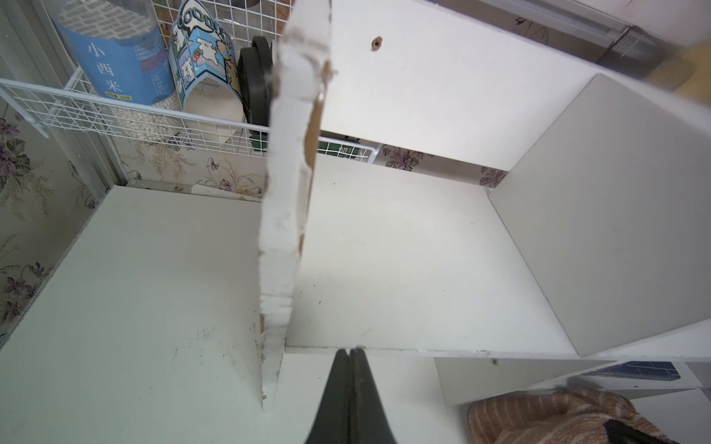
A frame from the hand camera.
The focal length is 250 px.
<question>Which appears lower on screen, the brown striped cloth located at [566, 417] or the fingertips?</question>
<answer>the brown striped cloth located at [566, 417]</answer>
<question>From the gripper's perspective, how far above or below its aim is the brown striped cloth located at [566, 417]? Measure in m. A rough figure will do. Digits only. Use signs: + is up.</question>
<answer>-0.20</answer>
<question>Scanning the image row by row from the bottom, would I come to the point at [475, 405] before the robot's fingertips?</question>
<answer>yes</answer>
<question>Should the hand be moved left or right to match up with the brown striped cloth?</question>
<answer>right</answer>
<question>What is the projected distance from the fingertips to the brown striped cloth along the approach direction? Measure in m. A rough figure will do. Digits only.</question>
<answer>0.08</answer>
